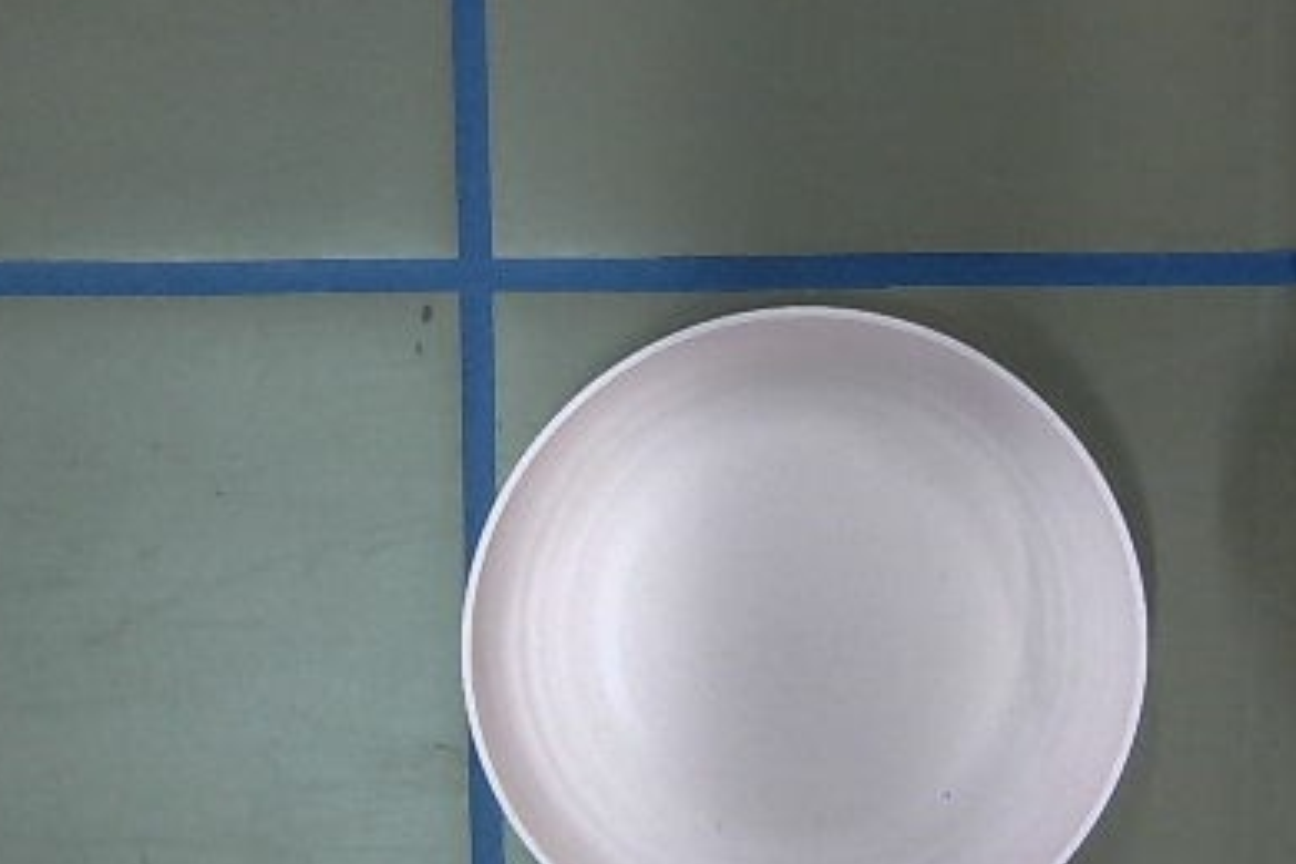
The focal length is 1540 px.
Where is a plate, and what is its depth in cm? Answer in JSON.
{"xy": [805, 649], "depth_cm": 47.3}
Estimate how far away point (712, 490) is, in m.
0.466
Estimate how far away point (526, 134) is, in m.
0.460
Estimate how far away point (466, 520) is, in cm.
47.0
